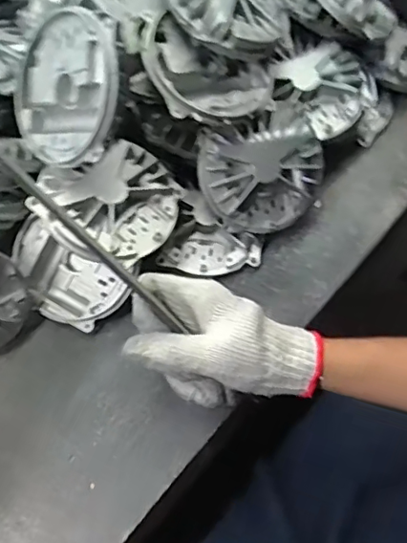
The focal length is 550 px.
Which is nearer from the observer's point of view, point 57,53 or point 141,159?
point 57,53

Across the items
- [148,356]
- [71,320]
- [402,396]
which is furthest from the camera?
[71,320]

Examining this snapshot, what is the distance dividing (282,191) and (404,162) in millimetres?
157

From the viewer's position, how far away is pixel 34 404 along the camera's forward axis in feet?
1.516

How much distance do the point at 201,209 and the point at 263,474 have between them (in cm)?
28.6

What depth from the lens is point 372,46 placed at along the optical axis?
528mm

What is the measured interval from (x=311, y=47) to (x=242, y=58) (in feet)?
0.353

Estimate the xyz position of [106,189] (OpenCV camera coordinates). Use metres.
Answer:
(-0.077, -0.064, 0.436)

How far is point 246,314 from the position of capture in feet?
1.359

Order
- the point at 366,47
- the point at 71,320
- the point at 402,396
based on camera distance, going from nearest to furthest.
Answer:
the point at 402,396 < the point at 71,320 < the point at 366,47

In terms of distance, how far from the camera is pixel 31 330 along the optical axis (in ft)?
1.566

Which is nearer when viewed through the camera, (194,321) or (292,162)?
(194,321)

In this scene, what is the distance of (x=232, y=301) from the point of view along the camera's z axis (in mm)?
416

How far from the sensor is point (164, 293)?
0.412m

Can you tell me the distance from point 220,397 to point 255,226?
0.160 m

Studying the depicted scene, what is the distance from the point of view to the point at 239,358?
39.2 cm

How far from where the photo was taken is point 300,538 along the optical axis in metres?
0.539

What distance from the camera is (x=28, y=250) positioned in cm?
48.5

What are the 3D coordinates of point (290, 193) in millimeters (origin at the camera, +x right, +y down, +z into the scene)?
(77, -69, 496)

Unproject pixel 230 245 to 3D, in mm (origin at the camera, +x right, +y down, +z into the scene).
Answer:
(25, -24, 510)

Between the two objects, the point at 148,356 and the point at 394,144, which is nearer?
the point at 148,356

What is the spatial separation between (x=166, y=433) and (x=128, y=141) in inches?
9.71

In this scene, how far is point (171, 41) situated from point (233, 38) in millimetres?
49
